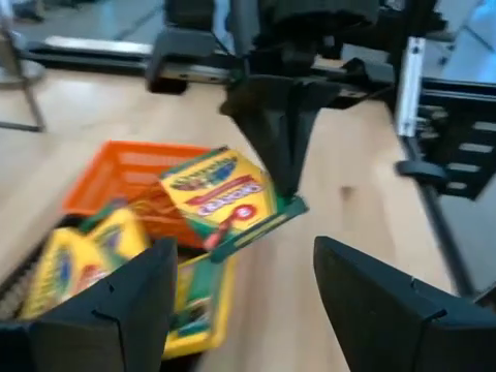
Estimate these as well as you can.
The distance from the fingertips to the yellow-and-green crayon box at pixel [221, 194] is 130mm.
